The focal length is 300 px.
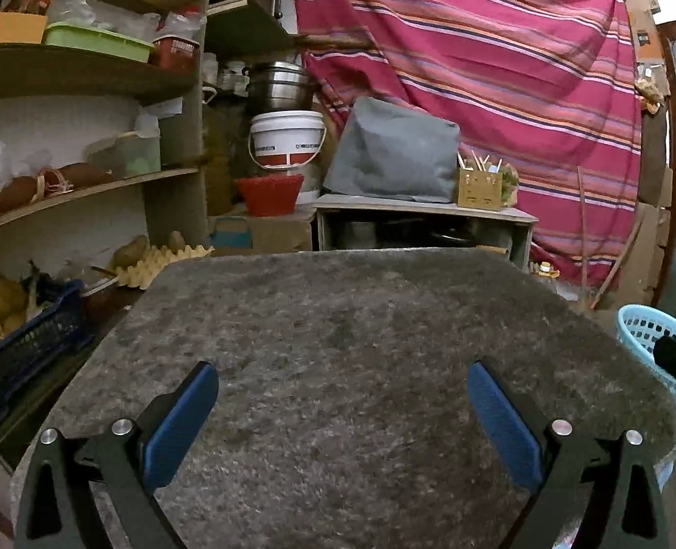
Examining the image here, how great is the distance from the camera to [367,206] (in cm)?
93.5

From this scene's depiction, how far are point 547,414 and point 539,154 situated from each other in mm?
1375

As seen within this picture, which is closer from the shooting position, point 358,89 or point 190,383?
point 190,383

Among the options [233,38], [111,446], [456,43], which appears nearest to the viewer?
[111,446]

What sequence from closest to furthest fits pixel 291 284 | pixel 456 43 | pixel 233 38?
pixel 291 284
pixel 233 38
pixel 456 43

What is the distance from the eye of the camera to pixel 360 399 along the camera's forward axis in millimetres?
261

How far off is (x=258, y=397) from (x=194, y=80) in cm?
92.5

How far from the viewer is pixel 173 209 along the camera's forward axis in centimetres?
89.4

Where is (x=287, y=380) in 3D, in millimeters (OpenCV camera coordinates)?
(-51, 105, 287)

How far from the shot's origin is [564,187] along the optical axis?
45.62 inches

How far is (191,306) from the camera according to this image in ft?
1.385

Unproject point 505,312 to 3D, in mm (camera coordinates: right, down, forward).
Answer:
(245, 54, 394)

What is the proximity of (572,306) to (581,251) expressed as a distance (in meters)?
1.250

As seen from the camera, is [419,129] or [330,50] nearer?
[419,129]

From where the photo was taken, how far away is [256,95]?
102.1cm

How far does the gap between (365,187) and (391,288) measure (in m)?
0.709

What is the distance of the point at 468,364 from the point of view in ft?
0.975

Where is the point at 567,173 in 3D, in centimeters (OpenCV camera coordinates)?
(114.7, -51.1, 113.6)

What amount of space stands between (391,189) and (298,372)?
87.3 cm

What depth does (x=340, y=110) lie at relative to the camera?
48.22 inches

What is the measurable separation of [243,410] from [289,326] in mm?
150

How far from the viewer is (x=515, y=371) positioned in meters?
0.275

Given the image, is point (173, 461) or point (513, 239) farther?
point (513, 239)
